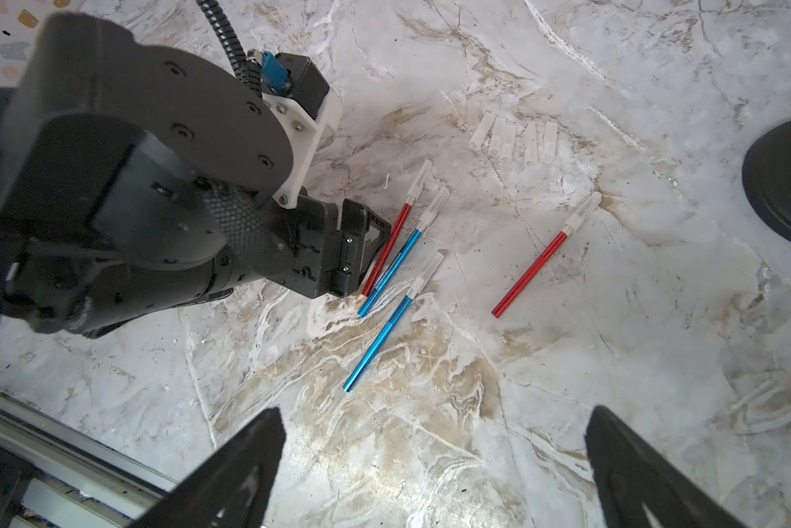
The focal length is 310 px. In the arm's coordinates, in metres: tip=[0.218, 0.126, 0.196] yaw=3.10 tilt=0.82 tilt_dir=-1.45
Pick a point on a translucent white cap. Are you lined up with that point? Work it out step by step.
Translucent white cap: at (428, 217)
Where the gripper would land, going straight down: (474, 388)
Error right in the picture ≈ -0.039 m
Error up in the picture ≈ 0.146 m
Picture right, in the arm's axes = (cos(yaw), sin(yaw)) = (cos(3.10), sin(3.10)) = (-0.999, 0.042)
Picture up, in the arm's axes = (-sin(yaw), cos(yaw)) = (-0.042, -0.999)
Move = error right × picture right + error up × picture up = -0.039 × (-0.999, 0.042) + 0.146 × (-0.042, -0.999) = (0.033, -0.147) m
Goal = tip + move = (0.218, 0.126) + (0.033, -0.147) = (0.251, -0.021) m
Length of the move = √(0.033² + (-0.147)²) = 0.151 m
Lined up (within 0.02 m)? 0.151 ≥ 0.02, so no
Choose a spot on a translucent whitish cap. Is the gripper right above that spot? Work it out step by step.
Translucent whitish cap: at (416, 189)
Where the gripper would land, going straight down: (474, 388)
Error right in the picture ≈ -0.053 m
Error up in the picture ≈ 0.177 m
Picture right, in the arm's axes = (cos(yaw), sin(yaw)) = (cos(3.10), sin(3.10)) = (-0.999, 0.042)
Picture up, in the arm's axes = (-sin(yaw), cos(yaw)) = (-0.042, -0.999)
Move = error right × picture right + error up × picture up = -0.053 × (-0.999, 0.042) + 0.177 × (-0.042, -0.999) = (0.046, -0.179) m
Goal = tip + move = (0.218, 0.126) + (0.046, -0.179) = (0.264, -0.053) m
Length of the move = √(0.046² + (-0.179)²) = 0.185 m
Lined up (within 0.02 m)? 0.185 ≥ 0.02, so no
